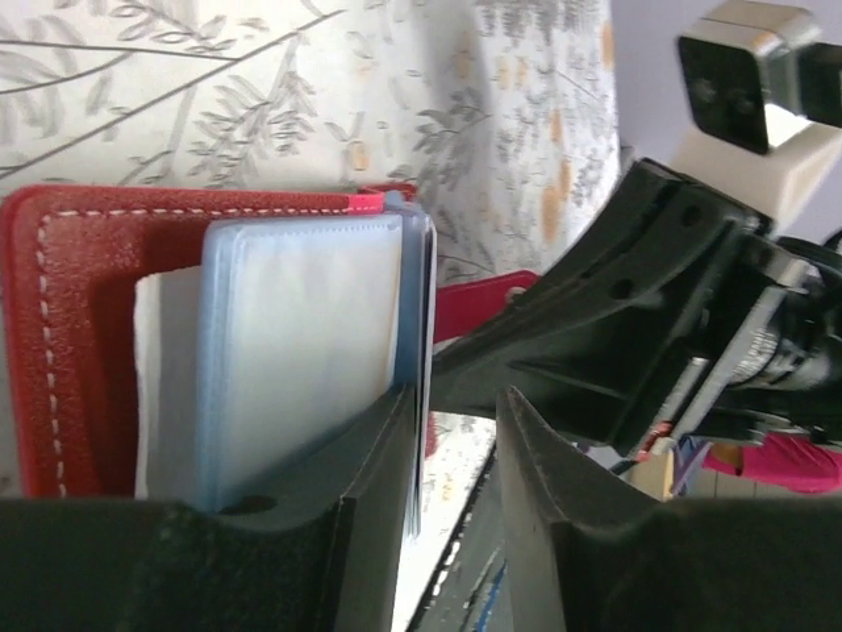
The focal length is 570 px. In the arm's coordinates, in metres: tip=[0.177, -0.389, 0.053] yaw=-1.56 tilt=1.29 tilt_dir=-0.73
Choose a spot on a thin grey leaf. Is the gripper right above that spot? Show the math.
Thin grey leaf: at (3, 29)
Where the gripper would land: (321, 380)
Error right in the image ≈ -0.078 m
Error up in the image ≈ 0.070 m
Image right, in the arm's axes = (cos(yaw), sin(yaw)) = (cos(-1.56), sin(-1.56)) = (0.011, -1.000)
Image up, in the arm's axes = (-sin(yaw), cos(yaw)) = (1.000, 0.011)
Move = error right × image right + error up × image up = -0.078 × (0.011, -1.000) + 0.070 × (1.000, 0.011) = (0.069, 0.079) m
Goal = tip + move = (0.177, -0.389) + (0.069, 0.079) = (0.246, -0.310) m
Length of the move = √(0.069² + 0.079²) = 0.105 m
Lined up (within 0.02 m)? 0.105 ≥ 0.02, so no
